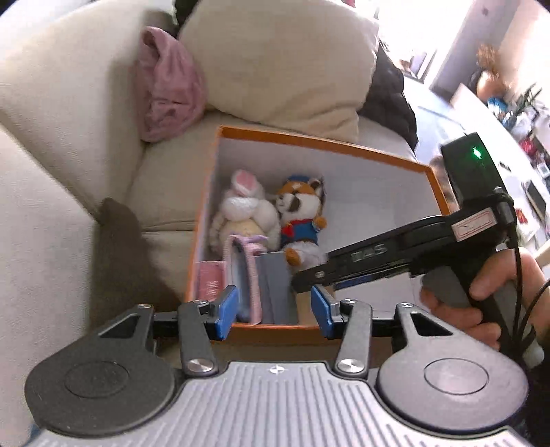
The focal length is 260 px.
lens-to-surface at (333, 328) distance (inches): 3.7
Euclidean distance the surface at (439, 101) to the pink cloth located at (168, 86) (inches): 113.1
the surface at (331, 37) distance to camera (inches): 15.4
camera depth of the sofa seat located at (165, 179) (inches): 13.7
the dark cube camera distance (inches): Not in view
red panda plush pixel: (303, 213)
